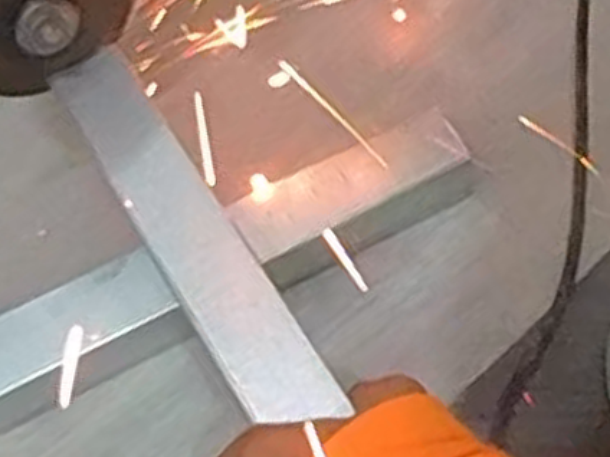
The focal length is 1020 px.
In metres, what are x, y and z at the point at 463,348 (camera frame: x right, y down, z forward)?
(0.078, 0.059, 0.493)

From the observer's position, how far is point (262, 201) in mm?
493

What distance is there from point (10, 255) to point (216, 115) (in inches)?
5.22

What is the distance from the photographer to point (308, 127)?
22.17 inches

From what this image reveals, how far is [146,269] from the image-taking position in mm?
478

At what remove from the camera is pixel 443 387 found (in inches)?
19.17

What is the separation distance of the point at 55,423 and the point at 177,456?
62 mm

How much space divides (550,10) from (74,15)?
0.284 metres

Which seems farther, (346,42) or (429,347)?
(346,42)

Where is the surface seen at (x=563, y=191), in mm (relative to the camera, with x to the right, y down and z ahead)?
(134, -19, 524)

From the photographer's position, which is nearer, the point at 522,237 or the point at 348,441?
the point at 348,441

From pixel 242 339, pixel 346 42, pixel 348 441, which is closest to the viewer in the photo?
pixel 348 441

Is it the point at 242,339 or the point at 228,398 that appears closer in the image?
the point at 242,339

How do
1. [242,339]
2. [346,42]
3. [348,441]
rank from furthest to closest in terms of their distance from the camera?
[346,42], [242,339], [348,441]

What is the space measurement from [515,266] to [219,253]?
0.530 ft

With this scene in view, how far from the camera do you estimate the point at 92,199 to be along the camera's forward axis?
0.548 metres

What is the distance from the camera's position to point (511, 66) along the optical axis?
0.578m

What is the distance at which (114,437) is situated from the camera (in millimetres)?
480

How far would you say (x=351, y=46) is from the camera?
0.576 metres

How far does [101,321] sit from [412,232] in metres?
0.164

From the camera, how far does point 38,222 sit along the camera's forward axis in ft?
1.791

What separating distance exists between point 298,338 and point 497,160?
0.183 metres

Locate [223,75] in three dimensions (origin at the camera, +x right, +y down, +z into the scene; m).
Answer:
(-0.045, -0.085, 0.569)
